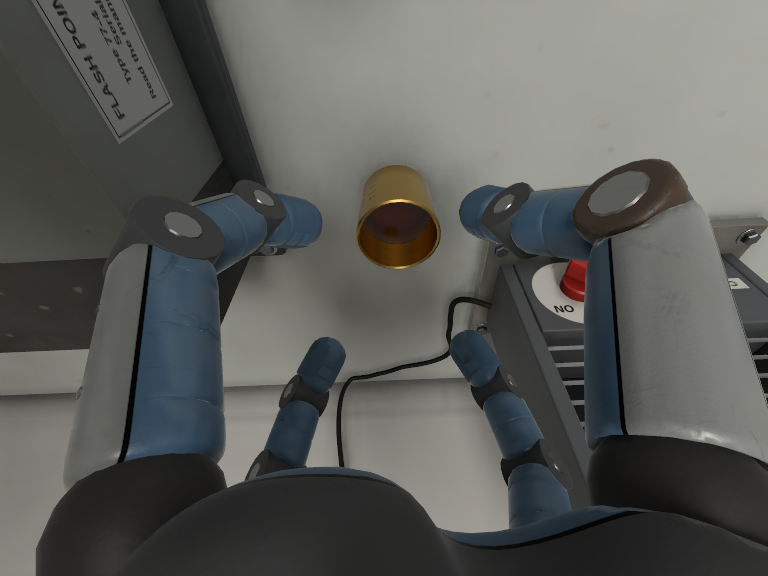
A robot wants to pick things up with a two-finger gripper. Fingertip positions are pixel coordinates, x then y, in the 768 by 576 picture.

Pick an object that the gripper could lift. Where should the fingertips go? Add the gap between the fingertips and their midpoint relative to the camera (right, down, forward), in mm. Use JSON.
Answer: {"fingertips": [[346, 205], [446, 196]], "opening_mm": 81, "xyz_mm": [9, -70, 267]}

